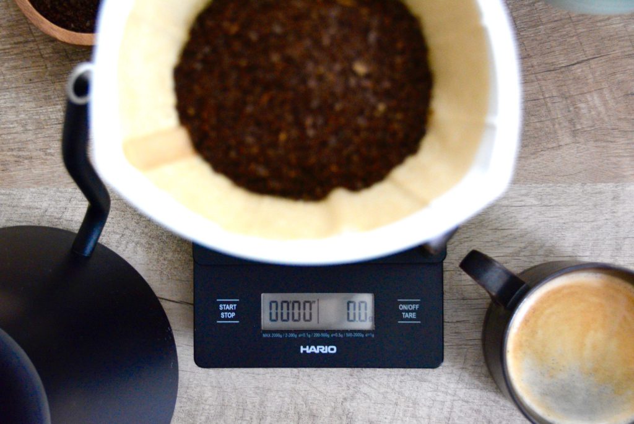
**Tell me the distance from the viewpoint to the digital kitchen scale located at x=319, y=312. I need it in centimeters. Format: JSON**
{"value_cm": 42.1}

**Let me know the depth of the mug handle located at x=495, y=279. I need it in centimeters. Format: JSON**
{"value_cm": 38.6}

**Measure the straight-line distance from the mug handle located at x=495, y=279 to the digital kitchen scale located at x=319, y=312. I need it in centimeters. Format: JSON**
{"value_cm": 8.8}

**Along the viewing direction, how far away is the hario logo text located at x=317, y=349, in centimeters? Format: JSON**
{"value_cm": 42.1}

**What's the distance to the weight reading 0.0 located at x=317, y=311 from the camera position, in centimeters? Format: JSON**
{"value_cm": 42.1}

**is point x=353, y=43 closer than 10cm to the camera
Format: JSON**
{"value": false}

**Tell me which of point x=82, y=2 and point x=422, y=190 sits nearer to the lens. Format: JSON**
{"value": "point x=422, y=190"}

**How far does the camera sit from point x=583, y=51, in centimeters? Format: JSON**
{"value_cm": 42.4}

